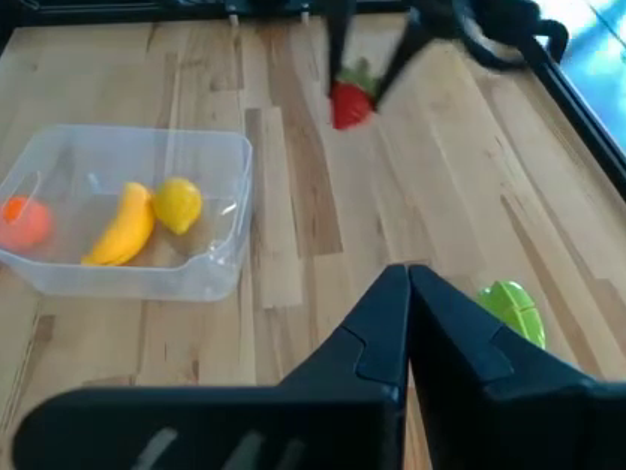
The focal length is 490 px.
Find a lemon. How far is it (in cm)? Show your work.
Location: (178, 201)
Edges: (161, 222), (194, 185)
Apparent size = √((194 − 161)² + (222 − 185)²) = 50 px
Real size ≈ 4.5 cm
Depth = focal length × real size / apparent size = 490 × 4.5 / 50 = 44.1 cm
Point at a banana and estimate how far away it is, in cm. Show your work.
Location: (122, 243)
Edges: (110, 223), (144, 242)
Apparent size = √((144 − 110)² + (242 − 223)²) = 39 px
Real size ≈ 3.5 cm
Depth = focal length × real size / apparent size = 490 × 3.5 / 39 = 44.0 cm
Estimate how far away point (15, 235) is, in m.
0.41
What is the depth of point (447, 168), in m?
0.55
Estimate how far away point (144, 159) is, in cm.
46.8
